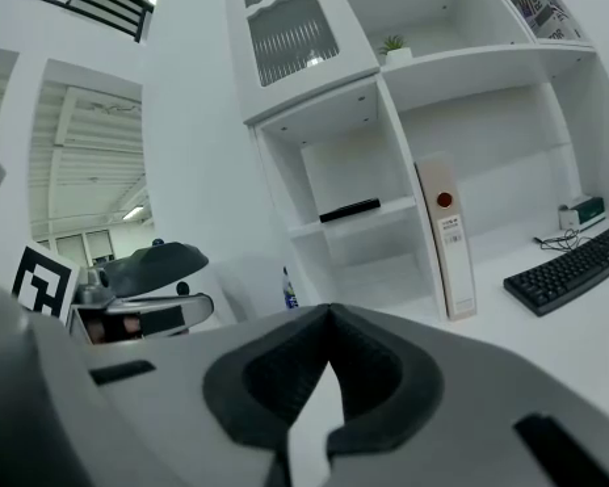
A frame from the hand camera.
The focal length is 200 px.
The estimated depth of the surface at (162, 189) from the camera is 111.5 cm.
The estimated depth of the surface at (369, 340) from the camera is 7.5 cm.
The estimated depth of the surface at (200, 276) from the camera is 84.1 cm.
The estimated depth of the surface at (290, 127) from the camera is 41.3 cm.
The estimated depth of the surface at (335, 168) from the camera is 64.5 cm.
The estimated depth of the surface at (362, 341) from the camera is 7.9 cm.
